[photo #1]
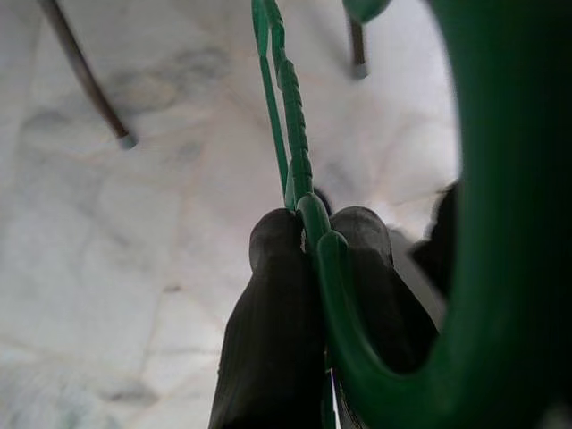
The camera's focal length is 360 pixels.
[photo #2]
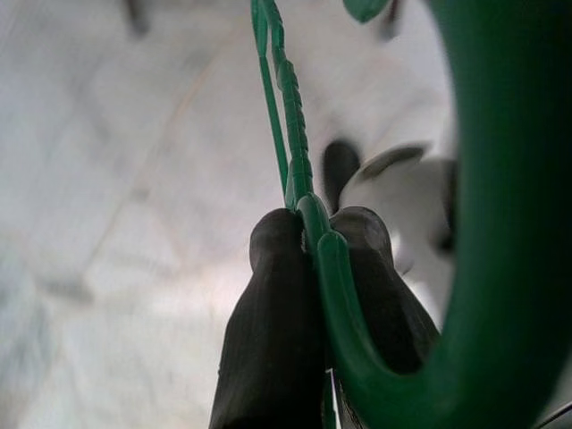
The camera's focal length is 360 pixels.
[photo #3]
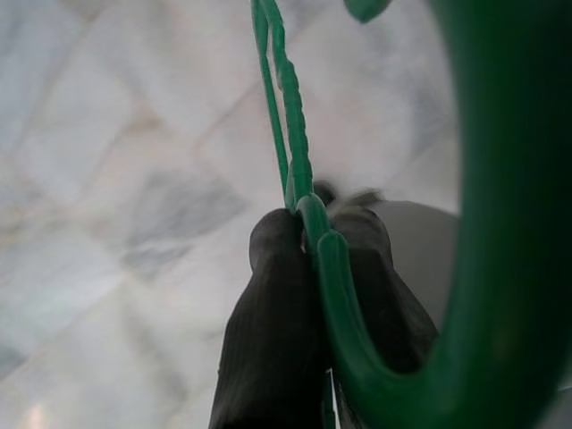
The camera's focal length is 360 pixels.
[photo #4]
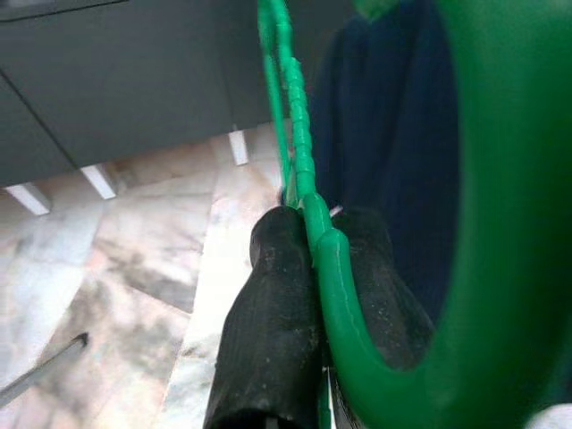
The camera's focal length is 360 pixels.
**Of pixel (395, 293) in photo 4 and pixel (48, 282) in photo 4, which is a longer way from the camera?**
pixel (48, 282) in photo 4

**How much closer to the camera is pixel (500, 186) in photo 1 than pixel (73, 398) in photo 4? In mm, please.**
673 millimetres

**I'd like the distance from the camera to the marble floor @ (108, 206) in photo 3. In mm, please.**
~616 millimetres

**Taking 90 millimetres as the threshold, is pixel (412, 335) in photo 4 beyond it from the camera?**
no

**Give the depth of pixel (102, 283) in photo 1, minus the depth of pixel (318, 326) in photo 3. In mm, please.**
573 millimetres

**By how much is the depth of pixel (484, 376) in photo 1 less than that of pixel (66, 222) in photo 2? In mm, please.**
576 millimetres

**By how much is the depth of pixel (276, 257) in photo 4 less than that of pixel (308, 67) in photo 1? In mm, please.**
483 millimetres

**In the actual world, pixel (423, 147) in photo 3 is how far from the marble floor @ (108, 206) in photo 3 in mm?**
~533 millimetres

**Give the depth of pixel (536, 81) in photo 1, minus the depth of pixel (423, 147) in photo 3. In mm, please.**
-505 millimetres

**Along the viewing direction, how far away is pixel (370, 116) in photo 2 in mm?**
~564 millimetres

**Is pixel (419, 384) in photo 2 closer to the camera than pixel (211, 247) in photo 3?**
yes

